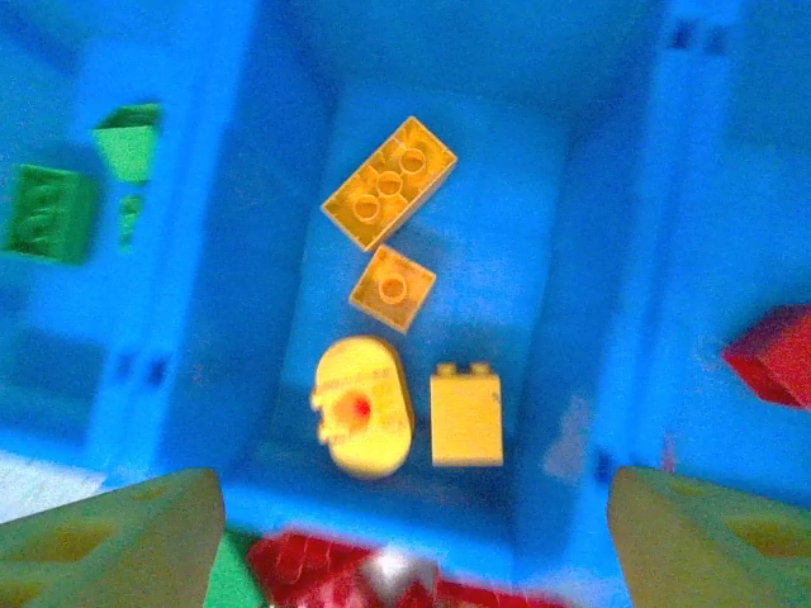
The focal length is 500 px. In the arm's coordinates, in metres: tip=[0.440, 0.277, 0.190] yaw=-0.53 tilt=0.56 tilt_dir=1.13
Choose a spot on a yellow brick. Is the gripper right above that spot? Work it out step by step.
Yellow brick: pixel (465, 399)
Going straight down, the gripper lands at: (429, 414)
Offset right in the image ≈ 0.016 m
Offset up in the image ≈ 0.006 m
Image right, in the arm's axes = (cos(yaw), sin(yaw)) = (cos(-0.53), sin(-0.53)) = (0.863, -0.506)
Image up, in the arm's axes = (-sin(yaw), cos(yaw)) = (0.506, 0.863)
Move = offset right × image right + offset up × image up = 0.016 × (0.863, -0.506) + 0.006 × (0.506, 0.863) = (0.017, -0.003) m
Goal = tip + move = (0.440, 0.277) + (0.017, -0.003) = (0.457, 0.274) m
Length of the move = √(0.017² + (-0.003)²) = 0.017 m
Lined up (within 0.02 m)? 0.017 < 0.02, so yes
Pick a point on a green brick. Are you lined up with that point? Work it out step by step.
Green brick: pixel (55, 202)
Going straight down, the gripper lands at: (429, 414)
Offset right in the image ≈ -0.192 m
Offset up in the image ≈ 0.106 m
Image right, in the arm's axes = (cos(yaw), sin(yaw)) = (cos(-0.53), sin(-0.53)) = (0.863, -0.506)
Image up, in the arm's axes = (-sin(yaw), cos(yaw)) = (0.506, 0.863)
Move = offset right × image right + offset up × image up = -0.192 × (0.863, -0.506) + 0.106 × (0.506, 0.863) = (-0.112, 0.189) m
Goal = tip + move = (0.440, 0.277) + (-0.112, 0.189) = (0.328, 0.466) m
Length of the move = √((-0.112)² + 0.189²) = 0.220 m
Lined up (within 0.02 m)? 0.220 ≥ 0.02, so no
